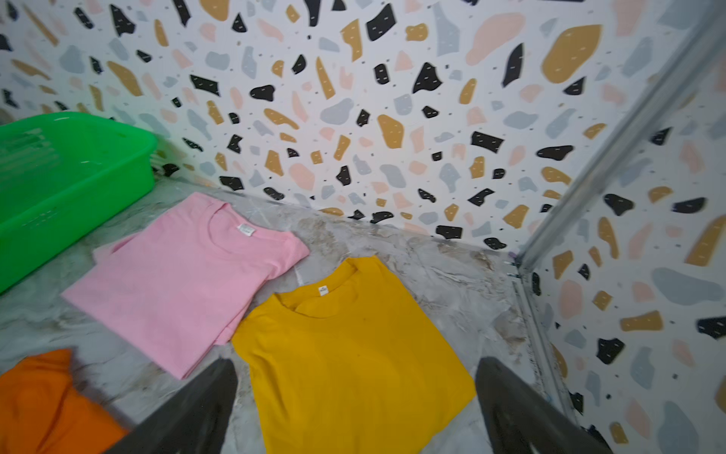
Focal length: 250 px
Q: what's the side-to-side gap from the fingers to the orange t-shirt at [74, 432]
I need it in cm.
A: left: 29.1cm
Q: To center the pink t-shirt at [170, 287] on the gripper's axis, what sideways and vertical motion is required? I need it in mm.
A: left: 282mm, down: 159mm
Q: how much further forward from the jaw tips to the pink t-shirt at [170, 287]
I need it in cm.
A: approximately 23.6cm
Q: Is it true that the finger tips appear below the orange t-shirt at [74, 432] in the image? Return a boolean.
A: false
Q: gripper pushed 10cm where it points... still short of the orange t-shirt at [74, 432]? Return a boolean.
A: false
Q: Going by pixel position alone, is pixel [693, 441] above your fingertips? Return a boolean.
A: false
